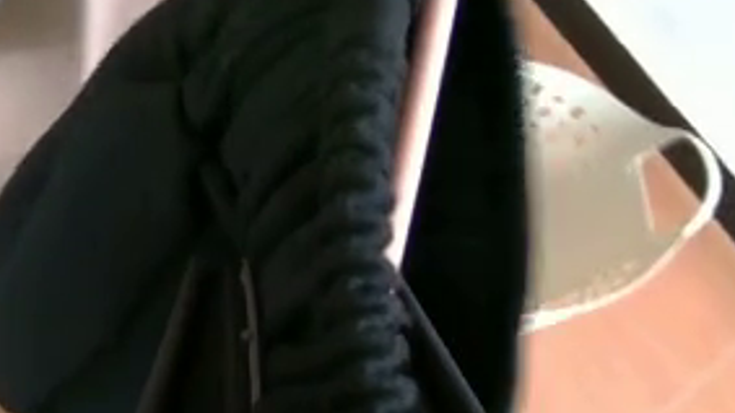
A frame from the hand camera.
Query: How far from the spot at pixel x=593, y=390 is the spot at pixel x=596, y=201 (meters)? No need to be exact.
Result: 0.4 m
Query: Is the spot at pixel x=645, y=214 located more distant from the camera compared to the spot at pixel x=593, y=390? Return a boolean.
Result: false
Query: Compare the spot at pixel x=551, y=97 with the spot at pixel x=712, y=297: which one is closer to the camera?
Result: the spot at pixel x=551, y=97
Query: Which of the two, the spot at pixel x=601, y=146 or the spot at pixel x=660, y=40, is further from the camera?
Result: the spot at pixel x=660, y=40
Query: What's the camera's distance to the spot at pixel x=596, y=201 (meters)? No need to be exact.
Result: 1.3 m
